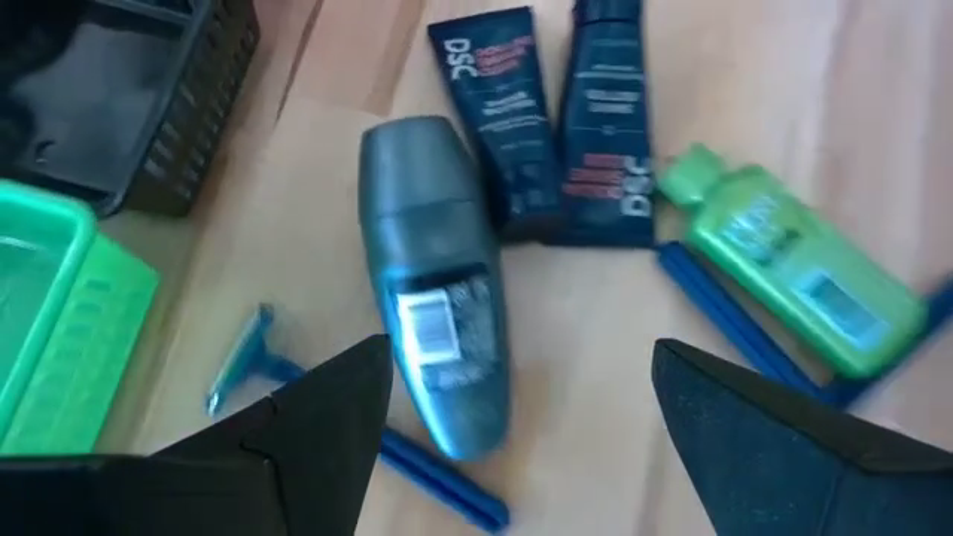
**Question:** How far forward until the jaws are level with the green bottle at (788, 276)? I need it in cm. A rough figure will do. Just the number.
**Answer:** 6

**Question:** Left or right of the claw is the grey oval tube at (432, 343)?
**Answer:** left

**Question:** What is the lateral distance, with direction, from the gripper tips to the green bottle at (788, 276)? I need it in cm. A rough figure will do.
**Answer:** right by 10

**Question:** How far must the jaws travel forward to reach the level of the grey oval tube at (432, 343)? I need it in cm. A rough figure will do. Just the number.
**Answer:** 4

